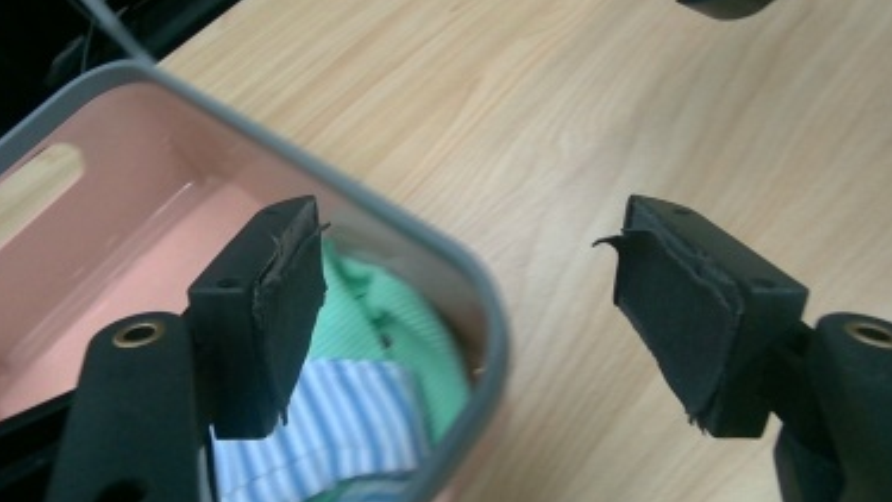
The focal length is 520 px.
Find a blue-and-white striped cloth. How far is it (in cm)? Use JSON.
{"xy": [350, 436], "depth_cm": 19.8}
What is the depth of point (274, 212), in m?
0.100
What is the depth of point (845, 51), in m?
0.267
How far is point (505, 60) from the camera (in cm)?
32.3
